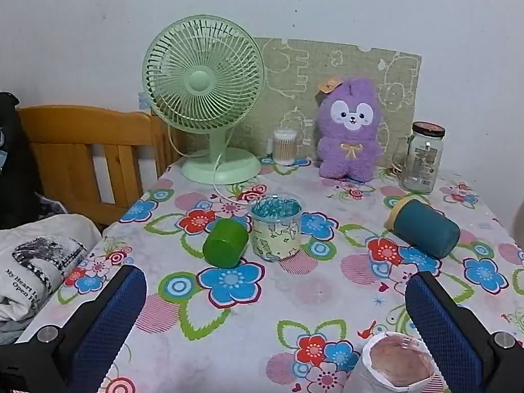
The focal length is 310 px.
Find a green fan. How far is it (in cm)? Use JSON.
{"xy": [204, 68], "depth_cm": 48.8}
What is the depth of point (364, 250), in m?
0.443
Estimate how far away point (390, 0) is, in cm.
59.0
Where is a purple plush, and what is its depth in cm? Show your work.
Position in the image: (347, 119)
Endpoints: (319, 129), (377, 129)
Apparent size = 377 - 319 = 58 px
Real size ~ 12.6 cm
Depth = focal length * real size / apparent size = 310 * 12.6 / 58 = 67.3 cm
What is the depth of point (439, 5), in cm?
57.5
